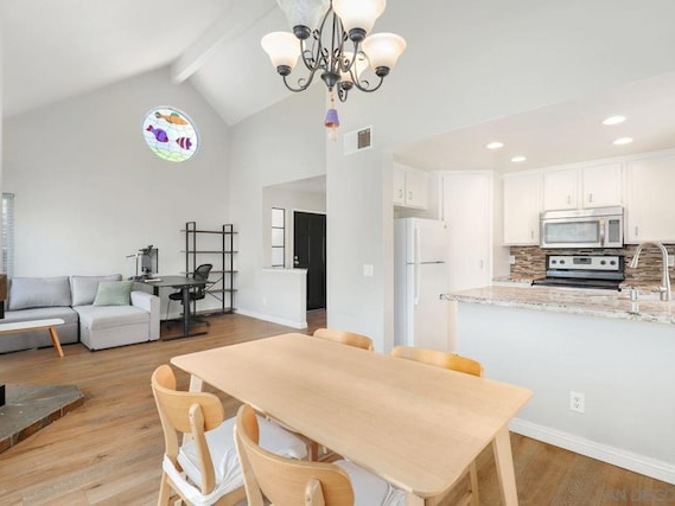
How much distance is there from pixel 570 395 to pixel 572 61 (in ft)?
6.88

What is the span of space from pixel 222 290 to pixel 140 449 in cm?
462

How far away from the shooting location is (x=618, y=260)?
12.2 feet

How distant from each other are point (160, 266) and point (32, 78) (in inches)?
122

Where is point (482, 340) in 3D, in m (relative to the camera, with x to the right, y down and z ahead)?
(1.07, 0.65, 2.63)

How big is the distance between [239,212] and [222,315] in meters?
1.97

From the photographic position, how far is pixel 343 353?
1860 millimetres

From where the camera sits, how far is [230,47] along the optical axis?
5244 millimetres

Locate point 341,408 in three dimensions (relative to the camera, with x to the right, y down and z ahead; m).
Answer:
(0.01, 0.53, 1.22)

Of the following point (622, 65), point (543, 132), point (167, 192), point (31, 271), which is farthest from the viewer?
point (167, 192)

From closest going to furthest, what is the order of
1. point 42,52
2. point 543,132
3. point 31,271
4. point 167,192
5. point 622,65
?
point 622,65 < point 543,132 < point 42,52 < point 31,271 < point 167,192

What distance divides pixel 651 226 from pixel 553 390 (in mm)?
2257

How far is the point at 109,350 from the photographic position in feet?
14.3

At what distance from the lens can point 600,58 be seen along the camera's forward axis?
2121 mm

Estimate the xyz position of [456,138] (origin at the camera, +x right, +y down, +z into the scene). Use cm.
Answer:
(99, -96, 295)

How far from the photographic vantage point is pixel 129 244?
231 inches

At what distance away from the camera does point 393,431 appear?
106 cm

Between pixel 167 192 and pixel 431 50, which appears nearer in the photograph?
pixel 431 50

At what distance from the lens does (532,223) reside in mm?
4153

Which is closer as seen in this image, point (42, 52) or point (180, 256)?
point (42, 52)

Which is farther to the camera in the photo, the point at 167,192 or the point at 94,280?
the point at 167,192

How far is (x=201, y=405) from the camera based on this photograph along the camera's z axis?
1.16 meters

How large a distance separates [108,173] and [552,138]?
610 cm
